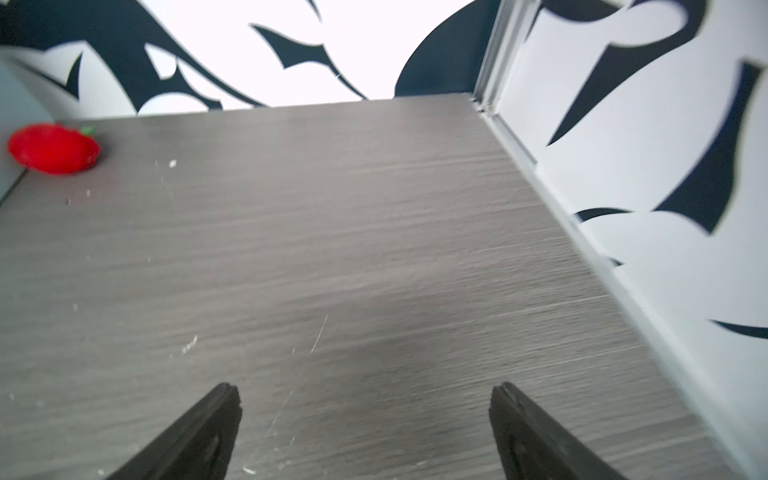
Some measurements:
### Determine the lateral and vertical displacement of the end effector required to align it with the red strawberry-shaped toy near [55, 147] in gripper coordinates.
33.3 cm to the left / 4.5 cm up.

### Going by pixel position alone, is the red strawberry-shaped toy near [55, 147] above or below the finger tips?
Above.

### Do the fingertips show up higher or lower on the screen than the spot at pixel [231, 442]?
Higher.

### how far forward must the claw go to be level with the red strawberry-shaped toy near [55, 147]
22.5 cm.

